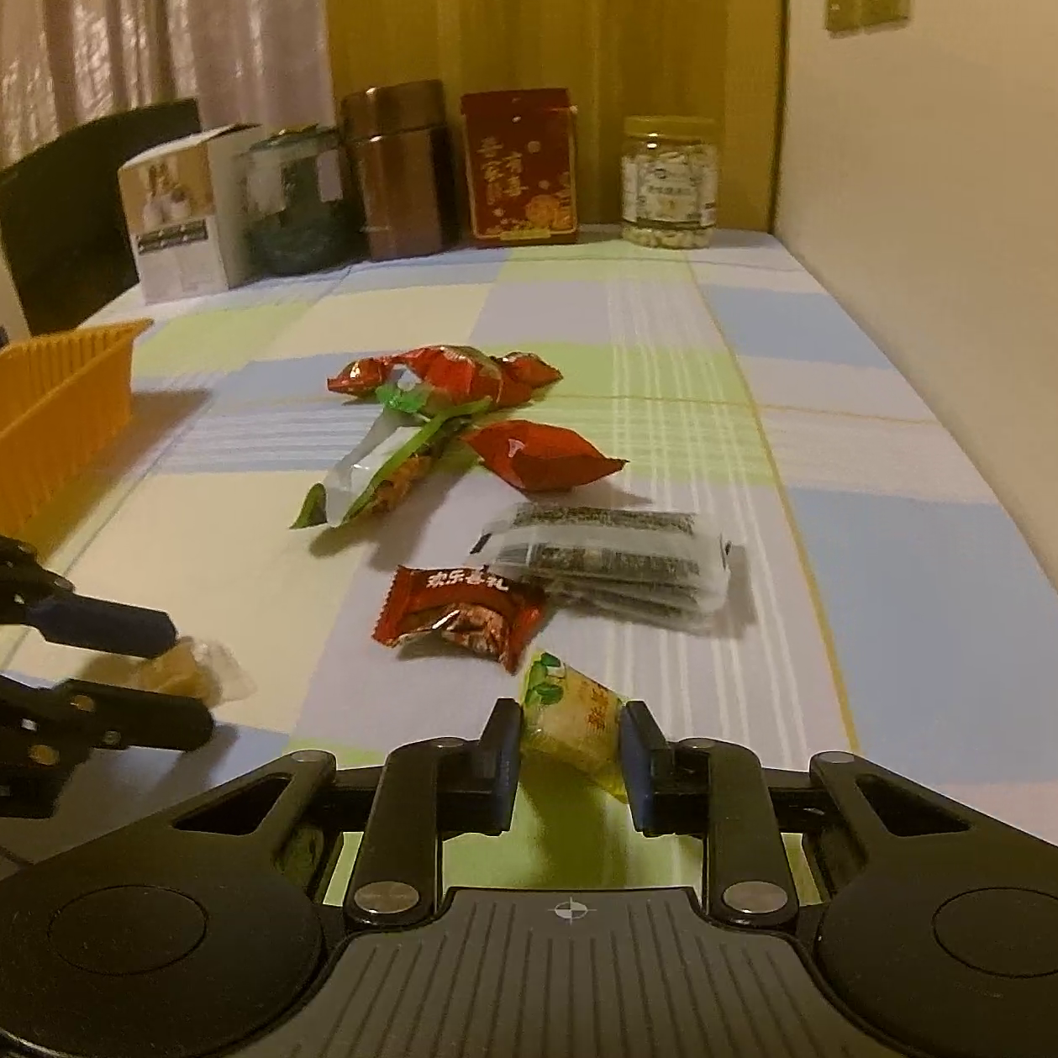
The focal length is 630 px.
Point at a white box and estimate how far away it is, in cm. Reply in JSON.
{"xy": [181, 191], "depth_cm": 49.1}
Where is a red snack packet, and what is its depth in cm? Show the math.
Location: (531, 455)
Opposite edges: (537, 491), (548, 425)
Apparent size = √((548 - 537)² + (491 - 425)²) = 67 px
Real size ≈ 2.8 cm
Depth = focal length · real size / apparent size = 630 · 2.8 / 67 = 26.3 cm
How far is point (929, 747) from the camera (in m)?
0.168
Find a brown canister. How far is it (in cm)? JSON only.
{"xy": [396, 129], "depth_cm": 50.1}
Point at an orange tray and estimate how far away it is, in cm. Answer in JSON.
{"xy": [78, 410], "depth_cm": 30.0}
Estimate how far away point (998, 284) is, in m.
0.246
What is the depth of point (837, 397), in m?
0.337
